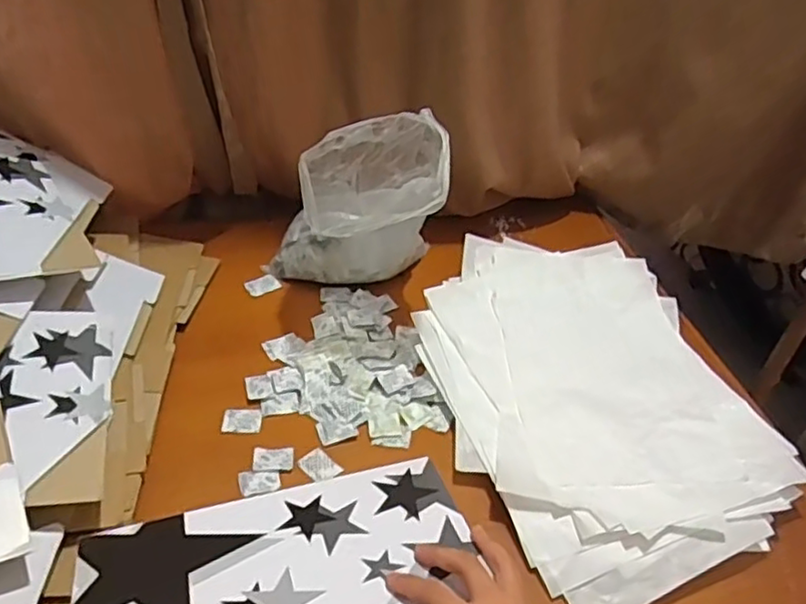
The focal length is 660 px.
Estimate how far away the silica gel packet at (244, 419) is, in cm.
69.7
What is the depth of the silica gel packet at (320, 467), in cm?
66.2
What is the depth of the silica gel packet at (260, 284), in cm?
85.1
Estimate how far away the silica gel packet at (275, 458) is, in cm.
66.2
